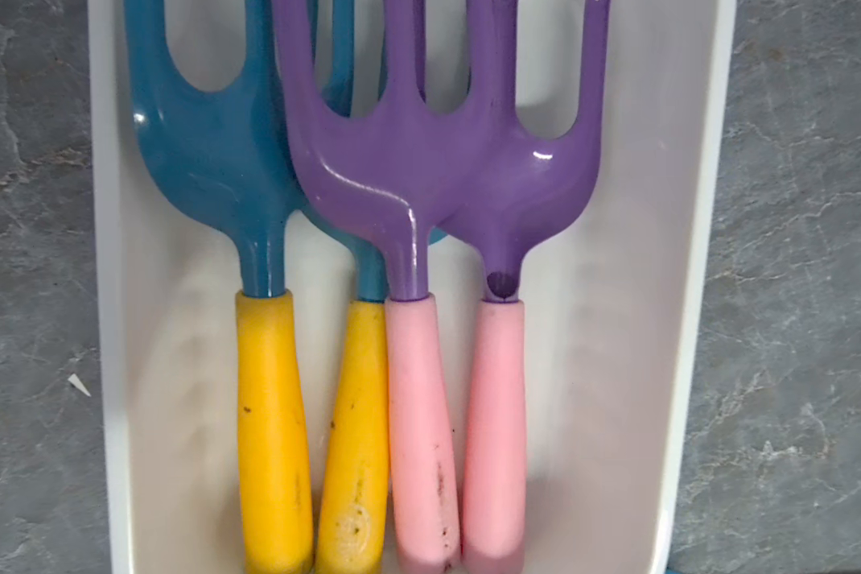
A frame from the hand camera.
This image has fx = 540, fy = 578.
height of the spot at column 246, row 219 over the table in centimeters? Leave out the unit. 4.2
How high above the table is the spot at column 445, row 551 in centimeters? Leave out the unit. 2.8
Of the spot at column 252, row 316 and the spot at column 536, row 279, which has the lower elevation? spot at column 536, row 279
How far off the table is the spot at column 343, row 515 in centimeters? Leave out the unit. 2.8
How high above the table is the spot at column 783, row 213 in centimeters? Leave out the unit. 0.0
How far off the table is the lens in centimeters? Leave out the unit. 21.0
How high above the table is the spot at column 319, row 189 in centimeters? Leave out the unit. 4.3
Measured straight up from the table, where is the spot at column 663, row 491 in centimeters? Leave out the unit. 6.3
